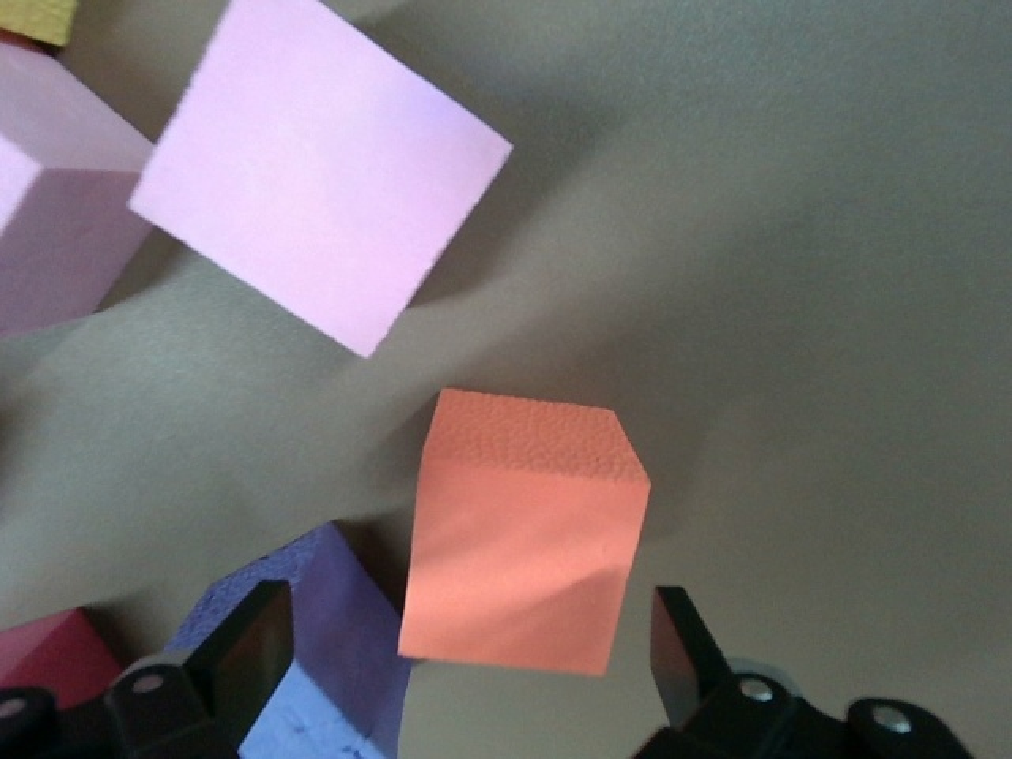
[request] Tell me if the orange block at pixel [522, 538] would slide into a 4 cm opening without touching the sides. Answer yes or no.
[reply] no
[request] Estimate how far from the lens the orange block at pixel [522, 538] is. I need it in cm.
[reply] approximately 16.0 cm
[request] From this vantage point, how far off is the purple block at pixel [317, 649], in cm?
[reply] approximately 18.4 cm
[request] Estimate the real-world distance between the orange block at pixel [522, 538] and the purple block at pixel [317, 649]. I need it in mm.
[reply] approximately 77 mm
